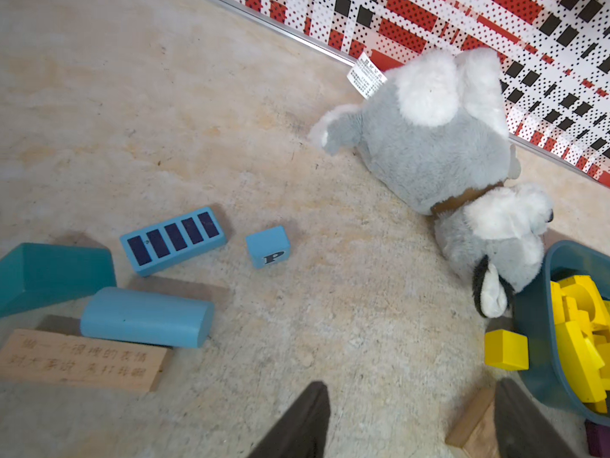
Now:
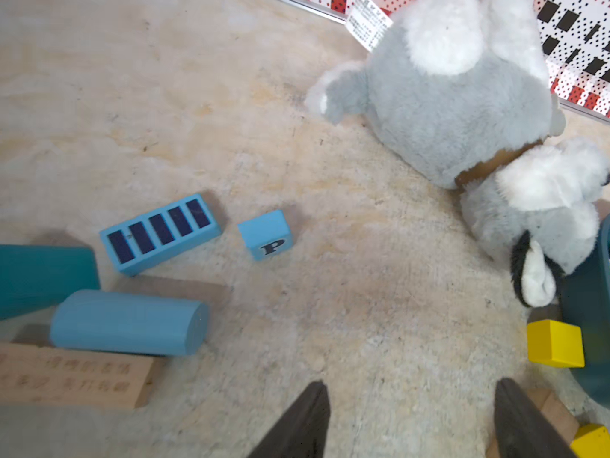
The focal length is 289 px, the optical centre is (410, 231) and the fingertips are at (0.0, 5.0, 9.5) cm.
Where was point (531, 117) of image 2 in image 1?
[493, 165]
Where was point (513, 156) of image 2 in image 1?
[478, 194]
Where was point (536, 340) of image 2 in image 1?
[492, 347]
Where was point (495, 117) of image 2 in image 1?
[465, 162]
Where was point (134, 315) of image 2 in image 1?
[154, 310]
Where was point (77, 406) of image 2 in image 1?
[95, 388]
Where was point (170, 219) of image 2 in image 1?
[183, 228]
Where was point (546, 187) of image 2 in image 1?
[502, 222]
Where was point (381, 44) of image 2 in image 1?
[376, 95]
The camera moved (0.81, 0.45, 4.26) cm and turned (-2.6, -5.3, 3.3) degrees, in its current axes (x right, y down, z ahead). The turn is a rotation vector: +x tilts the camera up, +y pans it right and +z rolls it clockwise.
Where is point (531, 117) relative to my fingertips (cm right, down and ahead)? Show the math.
In image 1: (493, 165)
Lens distortion: small, but non-square pixels can throw off triangulation
Depth by eye ~ 21.5 cm
Right of the camera ~ 9.0 cm
Down from the camera ~ -7.9 cm
From the fingertips = (right, down, depth) - fingertips = (9.0, -7.9, 21.5) - (0.0, 5.0, 9.5) = (9.0, -12.9, 12.0) cm
Between the fingers? no
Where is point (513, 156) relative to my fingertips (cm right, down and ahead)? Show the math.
In image 1: (478, 194)
Lens distortion: small, but non-square pixels can throw off triangulation
Depth by eye ~ 22.0 cm
Right of the camera ~ 7.9 cm
Down from the camera ~ -5.3 cm
From the fingertips = (right, down, depth) - fingertips = (7.9, -5.3, 22.0) - (0.0, 5.0, 9.5) = (7.9, -10.3, 12.5) cm
Between the fingers? no
